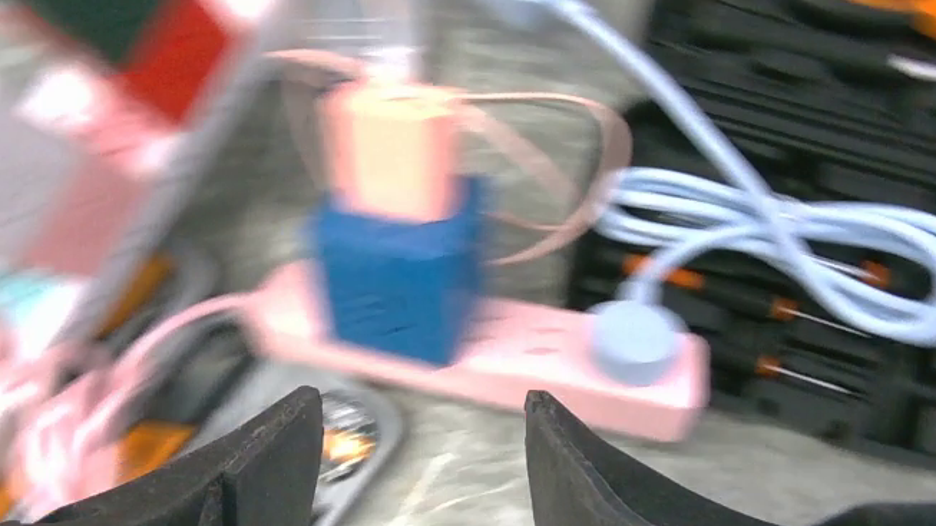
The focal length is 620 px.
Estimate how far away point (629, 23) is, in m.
0.367
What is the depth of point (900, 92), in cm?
32.6
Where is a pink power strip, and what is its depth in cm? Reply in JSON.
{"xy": [523, 354], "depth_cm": 27.1}
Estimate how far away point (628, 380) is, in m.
0.254
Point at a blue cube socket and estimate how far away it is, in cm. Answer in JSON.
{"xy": [400, 268], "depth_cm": 23.5}
